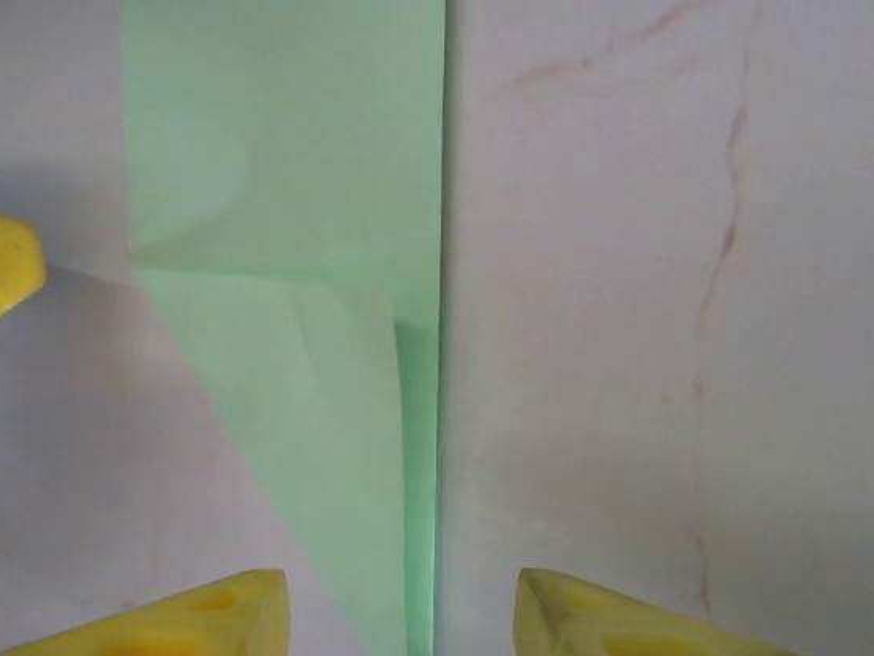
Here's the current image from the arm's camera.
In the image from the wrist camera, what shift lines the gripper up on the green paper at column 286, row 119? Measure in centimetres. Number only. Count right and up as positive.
-2.5, 6.2
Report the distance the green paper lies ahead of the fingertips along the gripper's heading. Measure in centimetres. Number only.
7.5
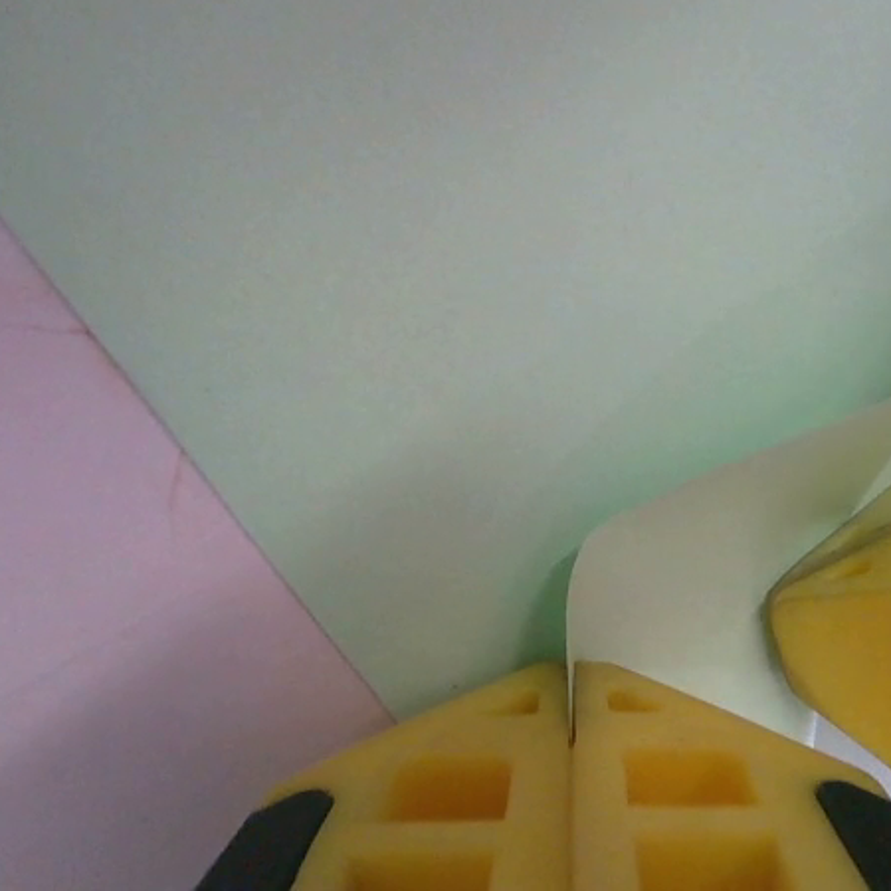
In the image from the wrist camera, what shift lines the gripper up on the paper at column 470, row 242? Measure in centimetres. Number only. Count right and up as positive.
-1.2, 5.2
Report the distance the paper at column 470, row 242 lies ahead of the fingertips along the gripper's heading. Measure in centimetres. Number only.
1.6
